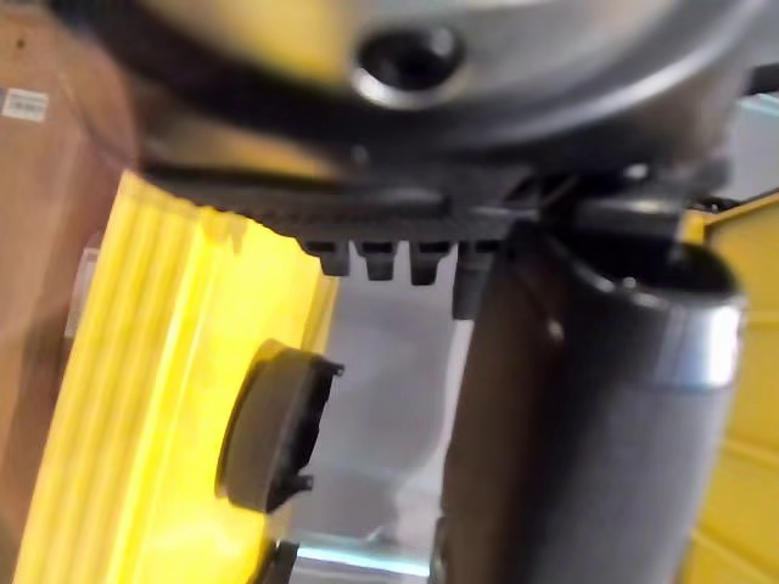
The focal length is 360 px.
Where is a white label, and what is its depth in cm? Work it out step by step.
Pixel: (24, 102)
Edges: (21, 120), (26, 90)
Size in the image = sqrt((26 - 21)^2 + (120 - 90)^2) = 30 px
Real size ≈ 2.8 cm
Distance = focal length * real size / size in the image = 360 * 2.8 / 30 = 33.6 cm
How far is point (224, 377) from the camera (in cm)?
23.0
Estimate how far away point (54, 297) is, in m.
0.333
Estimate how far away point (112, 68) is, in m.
0.041
